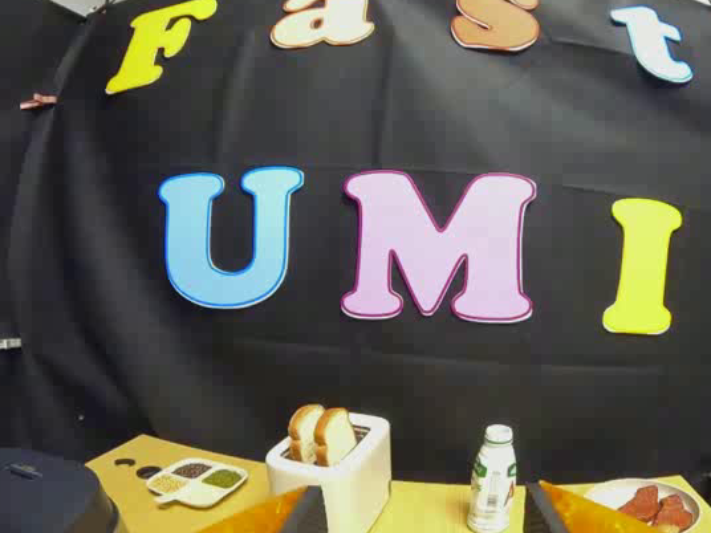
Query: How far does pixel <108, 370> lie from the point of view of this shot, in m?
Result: ~0.835 m
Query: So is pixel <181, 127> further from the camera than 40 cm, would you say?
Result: Yes
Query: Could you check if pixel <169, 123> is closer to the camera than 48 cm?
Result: No
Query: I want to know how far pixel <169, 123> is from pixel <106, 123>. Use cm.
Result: ~18.3 cm
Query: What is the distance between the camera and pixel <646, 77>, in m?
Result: ~0.753 m
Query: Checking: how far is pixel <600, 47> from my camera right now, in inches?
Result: ~30.5 in
